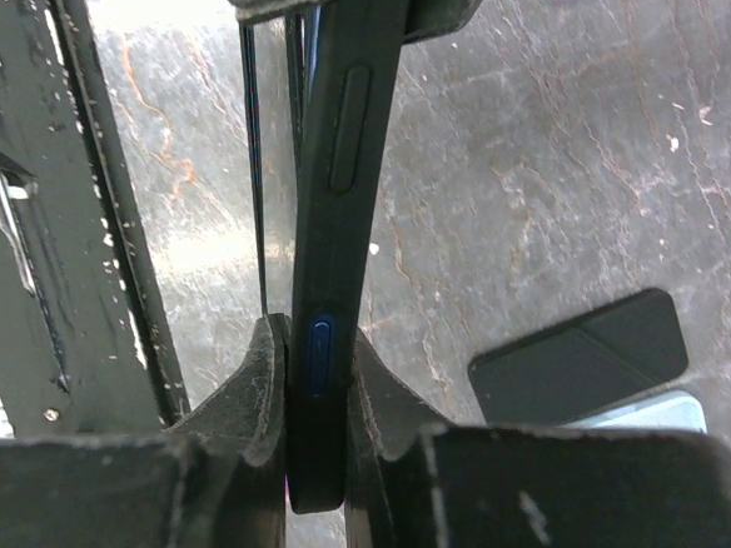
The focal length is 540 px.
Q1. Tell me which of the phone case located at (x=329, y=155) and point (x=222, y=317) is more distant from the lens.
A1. Point (x=222, y=317)

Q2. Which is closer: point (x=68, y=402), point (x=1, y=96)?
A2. Point (x=1, y=96)

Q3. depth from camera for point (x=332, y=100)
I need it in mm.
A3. Approx. 70 mm

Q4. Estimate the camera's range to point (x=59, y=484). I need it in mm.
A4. Approx. 32 mm

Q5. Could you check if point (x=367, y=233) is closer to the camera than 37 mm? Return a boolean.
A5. False

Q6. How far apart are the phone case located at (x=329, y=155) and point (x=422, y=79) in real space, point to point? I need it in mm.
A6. Approx. 286 mm

